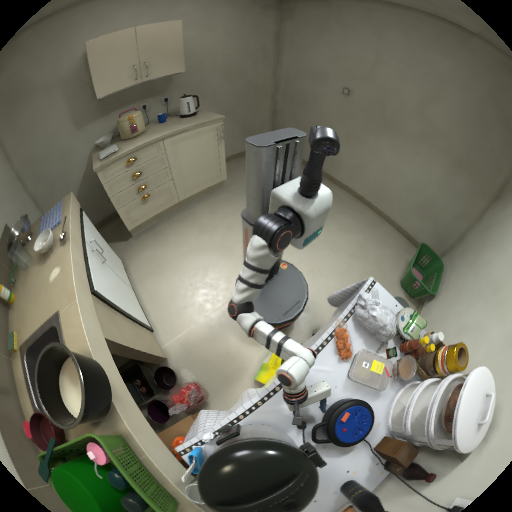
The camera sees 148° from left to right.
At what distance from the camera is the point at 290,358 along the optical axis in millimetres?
454

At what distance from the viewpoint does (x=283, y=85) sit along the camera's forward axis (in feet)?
6.48

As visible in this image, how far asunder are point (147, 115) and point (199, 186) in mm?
994

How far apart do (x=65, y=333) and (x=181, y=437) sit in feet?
2.60

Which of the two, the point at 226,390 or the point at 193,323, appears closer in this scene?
the point at 226,390

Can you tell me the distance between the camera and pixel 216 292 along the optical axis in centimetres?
151.1

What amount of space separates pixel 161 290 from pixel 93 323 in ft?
3.11

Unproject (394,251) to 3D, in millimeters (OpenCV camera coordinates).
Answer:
(1527, -50, 1809)

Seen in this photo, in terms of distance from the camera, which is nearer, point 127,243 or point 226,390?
point 226,390

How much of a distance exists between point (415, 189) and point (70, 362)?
2.79 meters

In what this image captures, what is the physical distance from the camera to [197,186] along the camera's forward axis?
1911mm

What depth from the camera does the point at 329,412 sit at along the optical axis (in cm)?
47.0

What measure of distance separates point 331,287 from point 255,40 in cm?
292.8

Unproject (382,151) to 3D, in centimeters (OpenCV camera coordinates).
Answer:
(137.3, -113.5, 162.8)

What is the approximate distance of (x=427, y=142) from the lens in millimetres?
1155

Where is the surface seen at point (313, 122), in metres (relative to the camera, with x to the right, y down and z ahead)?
(0.743, -1.724, 2.075)

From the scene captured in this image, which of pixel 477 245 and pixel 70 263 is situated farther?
pixel 477 245

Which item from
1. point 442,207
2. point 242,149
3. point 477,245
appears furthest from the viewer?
point 242,149

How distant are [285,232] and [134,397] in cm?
142.1

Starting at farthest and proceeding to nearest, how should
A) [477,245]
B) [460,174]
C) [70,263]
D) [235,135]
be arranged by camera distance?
[235,135]
[460,174]
[477,245]
[70,263]

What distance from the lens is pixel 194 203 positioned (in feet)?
6.83

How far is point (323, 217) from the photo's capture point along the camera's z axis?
2.057 ft

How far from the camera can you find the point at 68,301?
20.34 inches
